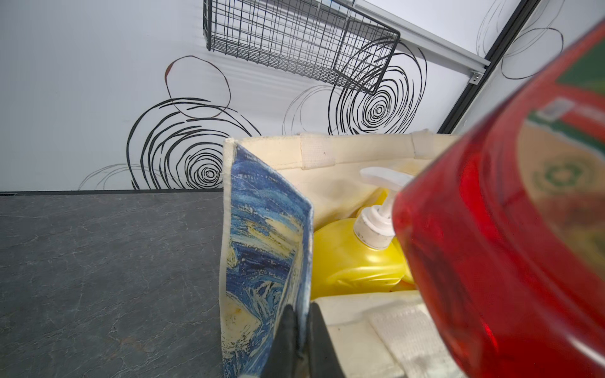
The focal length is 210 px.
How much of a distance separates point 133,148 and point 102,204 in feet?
0.396

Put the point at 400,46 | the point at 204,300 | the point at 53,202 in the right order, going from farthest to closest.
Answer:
1. the point at 400,46
2. the point at 53,202
3. the point at 204,300

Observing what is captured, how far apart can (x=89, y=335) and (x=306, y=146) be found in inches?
13.85

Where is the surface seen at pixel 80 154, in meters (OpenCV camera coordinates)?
(-0.440, -0.069, 0.422)

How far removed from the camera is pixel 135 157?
0.463 m

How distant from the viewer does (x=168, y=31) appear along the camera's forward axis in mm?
366

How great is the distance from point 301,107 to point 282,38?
0.152 m

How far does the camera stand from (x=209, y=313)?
12.71 inches

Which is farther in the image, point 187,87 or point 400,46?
point 400,46

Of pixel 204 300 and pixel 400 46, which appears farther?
pixel 400 46

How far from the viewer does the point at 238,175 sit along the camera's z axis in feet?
0.515

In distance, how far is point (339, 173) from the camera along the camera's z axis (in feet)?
0.769

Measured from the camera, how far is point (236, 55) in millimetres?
415

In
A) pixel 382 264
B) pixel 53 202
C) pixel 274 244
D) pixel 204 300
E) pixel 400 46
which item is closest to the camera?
pixel 274 244

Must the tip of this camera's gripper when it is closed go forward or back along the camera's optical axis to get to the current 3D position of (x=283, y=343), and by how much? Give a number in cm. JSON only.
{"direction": "back", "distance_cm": 2.6}

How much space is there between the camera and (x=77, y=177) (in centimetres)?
43.8

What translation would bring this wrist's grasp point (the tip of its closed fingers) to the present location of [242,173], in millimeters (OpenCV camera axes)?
(-42, -62, 59)

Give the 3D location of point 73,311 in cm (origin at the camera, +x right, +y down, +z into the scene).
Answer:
(-30.2, 15.0, 28.0)

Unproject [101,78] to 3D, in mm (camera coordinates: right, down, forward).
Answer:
(-349, -187, 371)

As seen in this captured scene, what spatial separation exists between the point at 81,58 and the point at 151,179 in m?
0.233

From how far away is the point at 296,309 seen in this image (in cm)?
8.7

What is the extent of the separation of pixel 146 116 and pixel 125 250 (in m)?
0.248

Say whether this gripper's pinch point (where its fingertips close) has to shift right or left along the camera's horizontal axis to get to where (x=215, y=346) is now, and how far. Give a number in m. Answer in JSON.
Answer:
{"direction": "left", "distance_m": 0.119}

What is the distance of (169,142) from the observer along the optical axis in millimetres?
471

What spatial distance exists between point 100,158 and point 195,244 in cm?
27.1

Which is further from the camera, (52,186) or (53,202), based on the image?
(52,186)

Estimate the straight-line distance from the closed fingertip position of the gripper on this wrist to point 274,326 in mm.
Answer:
59
